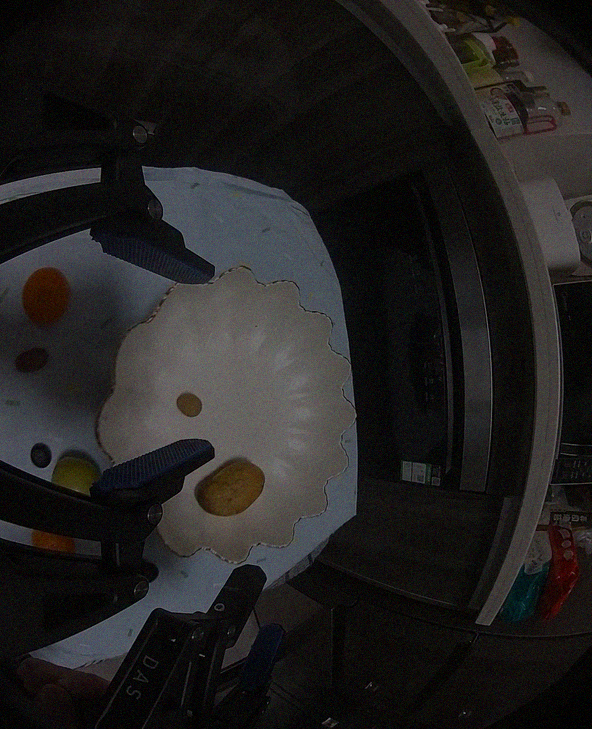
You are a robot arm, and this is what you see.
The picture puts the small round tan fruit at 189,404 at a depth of 24.8 centimeters.
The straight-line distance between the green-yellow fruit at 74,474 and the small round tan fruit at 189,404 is 12.5 centimeters.
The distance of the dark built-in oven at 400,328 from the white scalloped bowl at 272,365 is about 26.6 centimeters.
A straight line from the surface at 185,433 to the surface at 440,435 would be 40.4 centimeters long.
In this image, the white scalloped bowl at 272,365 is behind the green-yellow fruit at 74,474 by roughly 17.2 centimeters.
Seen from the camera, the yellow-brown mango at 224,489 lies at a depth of 25.1 centimeters.
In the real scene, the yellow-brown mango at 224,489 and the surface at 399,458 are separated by 36.7 centimeters, point to point.
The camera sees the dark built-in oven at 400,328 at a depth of 46.5 centimeters.
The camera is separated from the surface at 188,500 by 24.6 centimeters.
